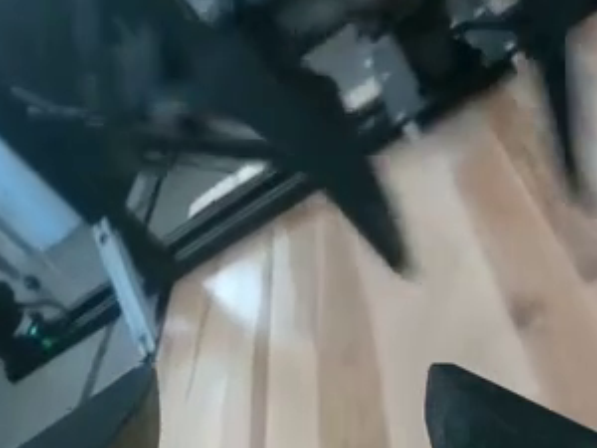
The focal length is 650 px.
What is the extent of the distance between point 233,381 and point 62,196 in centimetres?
28.6

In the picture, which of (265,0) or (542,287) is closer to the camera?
(265,0)

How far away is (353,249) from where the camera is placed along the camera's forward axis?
1.783 ft

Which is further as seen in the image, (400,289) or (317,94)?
(400,289)

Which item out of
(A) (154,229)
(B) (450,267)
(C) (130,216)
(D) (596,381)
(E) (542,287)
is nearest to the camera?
(D) (596,381)

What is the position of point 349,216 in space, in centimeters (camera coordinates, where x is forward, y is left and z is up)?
(19.6, -1.4, 0.2)

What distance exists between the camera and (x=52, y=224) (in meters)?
4.435

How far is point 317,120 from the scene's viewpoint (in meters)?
0.189

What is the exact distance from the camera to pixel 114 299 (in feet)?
2.494

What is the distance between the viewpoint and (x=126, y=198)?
0.681m

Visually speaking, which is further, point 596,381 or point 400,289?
point 400,289

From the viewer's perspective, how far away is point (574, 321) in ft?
1.177

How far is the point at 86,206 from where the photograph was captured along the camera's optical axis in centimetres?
66.5

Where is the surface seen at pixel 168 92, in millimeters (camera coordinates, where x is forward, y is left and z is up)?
(193, 39, 39)

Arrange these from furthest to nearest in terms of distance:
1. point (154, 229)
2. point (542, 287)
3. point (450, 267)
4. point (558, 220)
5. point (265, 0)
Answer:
point (154, 229) > point (450, 267) > point (558, 220) > point (542, 287) > point (265, 0)

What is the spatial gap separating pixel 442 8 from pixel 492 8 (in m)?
0.060

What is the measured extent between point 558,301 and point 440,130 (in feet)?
0.847

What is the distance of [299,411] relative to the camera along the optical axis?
43.6cm

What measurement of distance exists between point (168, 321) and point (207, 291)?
5.4cm

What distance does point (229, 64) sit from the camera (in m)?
0.187

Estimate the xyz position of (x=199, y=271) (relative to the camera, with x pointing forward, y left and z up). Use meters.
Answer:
(0.704, 0.109, -0.053)

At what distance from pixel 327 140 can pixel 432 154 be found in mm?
406
